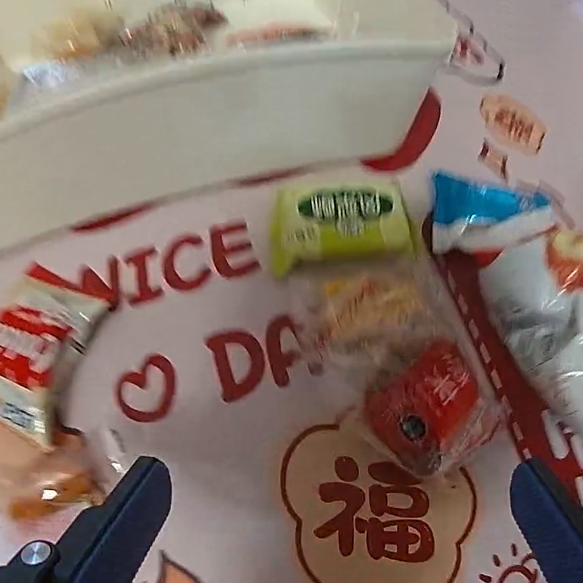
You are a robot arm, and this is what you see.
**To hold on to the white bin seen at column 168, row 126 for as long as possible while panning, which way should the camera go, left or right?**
left

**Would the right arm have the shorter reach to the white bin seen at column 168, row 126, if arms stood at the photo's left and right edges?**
no

